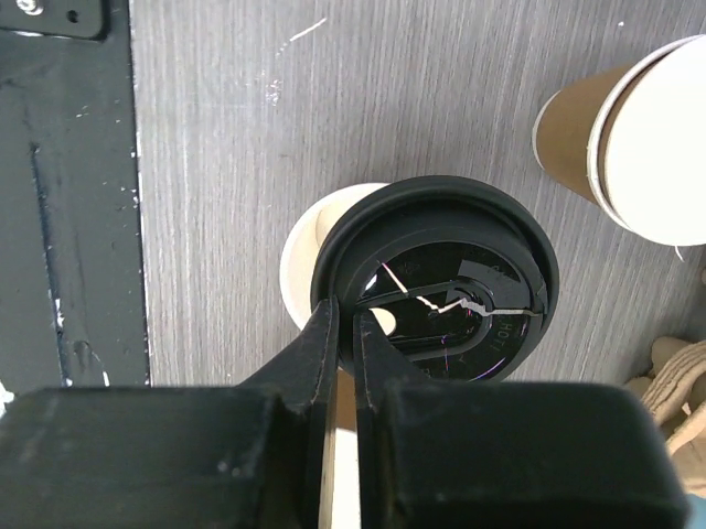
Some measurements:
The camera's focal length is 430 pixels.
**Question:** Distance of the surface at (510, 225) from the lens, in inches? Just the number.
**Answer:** 5.5

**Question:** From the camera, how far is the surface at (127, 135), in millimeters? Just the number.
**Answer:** 263

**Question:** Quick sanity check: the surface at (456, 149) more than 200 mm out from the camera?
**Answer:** yes

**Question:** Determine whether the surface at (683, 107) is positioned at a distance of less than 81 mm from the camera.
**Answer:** no

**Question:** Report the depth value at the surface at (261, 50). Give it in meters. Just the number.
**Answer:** 0.251

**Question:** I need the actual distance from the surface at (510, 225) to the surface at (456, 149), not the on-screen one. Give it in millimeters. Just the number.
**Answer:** 149

